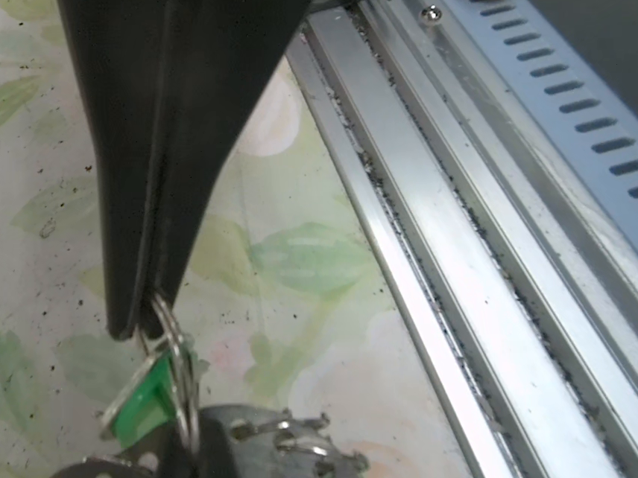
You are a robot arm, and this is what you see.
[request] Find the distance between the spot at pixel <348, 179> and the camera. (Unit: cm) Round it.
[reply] Roughly 23 centimeters from the viewpoint.
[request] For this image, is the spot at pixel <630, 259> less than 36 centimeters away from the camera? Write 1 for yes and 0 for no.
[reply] 1
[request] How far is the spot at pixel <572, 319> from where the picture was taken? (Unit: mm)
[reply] It's 213 millimeters away.
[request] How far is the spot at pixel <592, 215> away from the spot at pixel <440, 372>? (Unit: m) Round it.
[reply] Straight line: 0.09 meters.
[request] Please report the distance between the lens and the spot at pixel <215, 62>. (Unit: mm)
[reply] Its depth is about 70 millimeters.
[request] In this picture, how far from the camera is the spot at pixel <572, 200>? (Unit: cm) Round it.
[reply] That's 23 centimeters.
